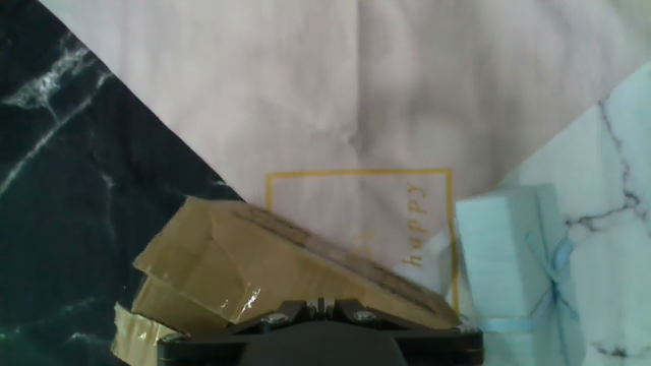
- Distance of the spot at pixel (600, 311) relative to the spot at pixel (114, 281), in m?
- 0.442 m
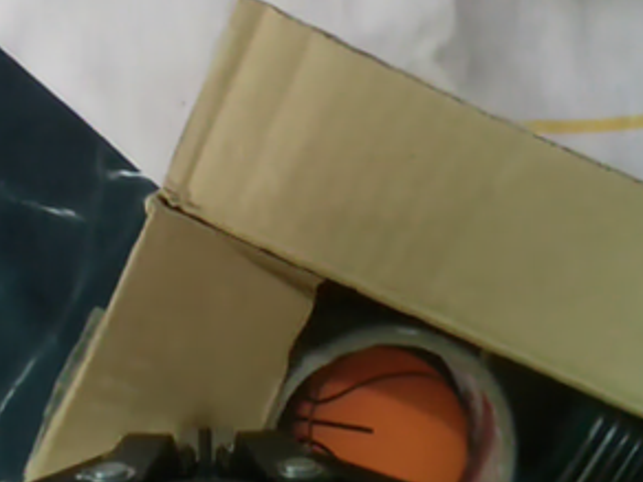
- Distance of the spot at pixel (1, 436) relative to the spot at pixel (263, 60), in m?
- 0.220 m
